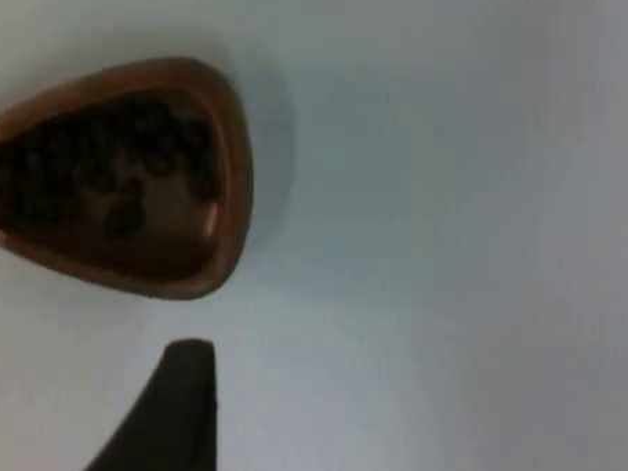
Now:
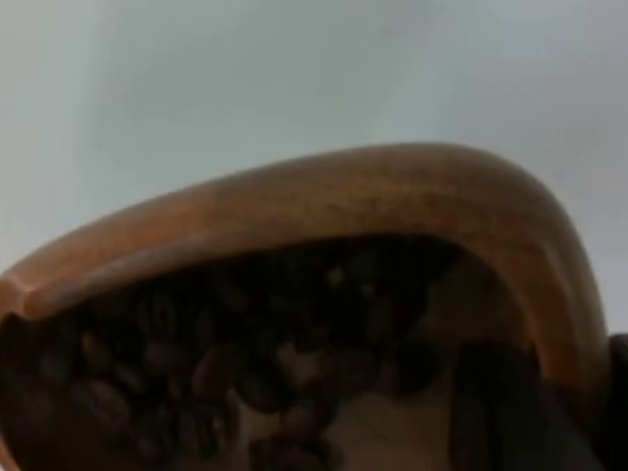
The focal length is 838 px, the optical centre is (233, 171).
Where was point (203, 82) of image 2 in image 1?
[113, 5]
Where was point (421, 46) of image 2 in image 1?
out of view
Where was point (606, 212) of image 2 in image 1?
[488, 90]
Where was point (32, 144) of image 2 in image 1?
out of view
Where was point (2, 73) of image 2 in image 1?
out of view
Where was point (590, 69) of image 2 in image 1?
out of view
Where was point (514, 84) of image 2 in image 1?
out of view
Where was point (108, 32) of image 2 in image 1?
out of view
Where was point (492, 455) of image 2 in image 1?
on the gripper
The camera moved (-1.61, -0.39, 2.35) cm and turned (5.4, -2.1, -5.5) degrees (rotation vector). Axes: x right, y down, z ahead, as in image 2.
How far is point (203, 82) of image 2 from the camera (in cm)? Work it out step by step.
Match in image 1: (113, 5)
Lens distortion: small
Corrected for the turn = (113, 5) rotated by (-5.4, 2.1, 5.5) degrees = (158, 77)
Disparity in x = 158 - 203 = -45 px
Pixels from centre = 158 - 233 = -75 px
Depth = (focal length * move right - pixels from centre * move ahead) / disparity = (838 * (-1.61) - (-75) * 2.35) / (-45) = (-1349.18 - (-176.25)) / (-45) = -1172.93 / (-45) = 26.1 cm
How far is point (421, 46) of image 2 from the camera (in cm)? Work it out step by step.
Match in image 1: out of view, so can't triangulate
Depth: about 26.0 cm
